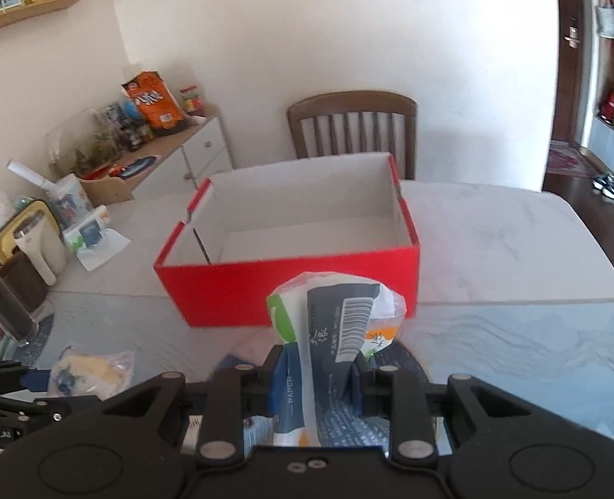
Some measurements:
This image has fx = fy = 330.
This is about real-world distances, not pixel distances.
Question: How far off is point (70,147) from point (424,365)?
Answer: About 107.7cm apart.

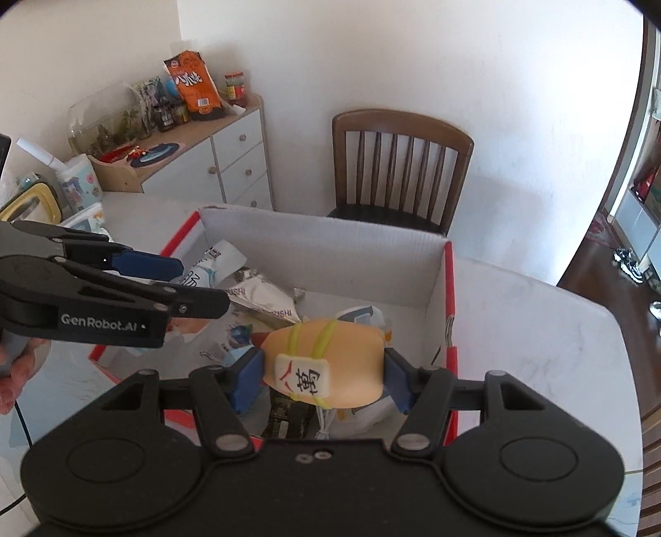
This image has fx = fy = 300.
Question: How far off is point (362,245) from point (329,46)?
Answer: About 83.7cm apart.

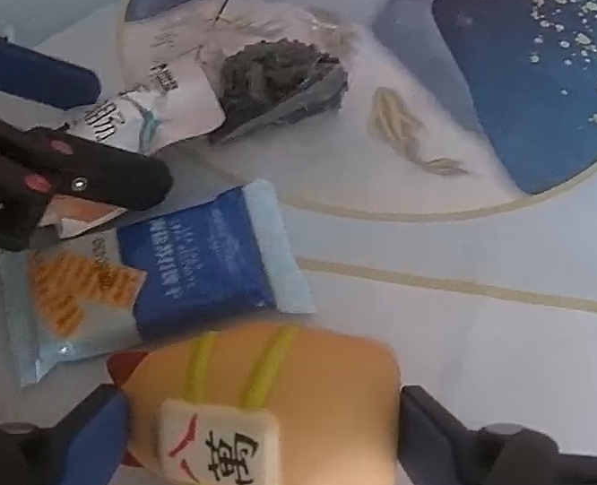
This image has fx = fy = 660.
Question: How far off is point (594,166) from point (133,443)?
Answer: About 19.4cm apart.

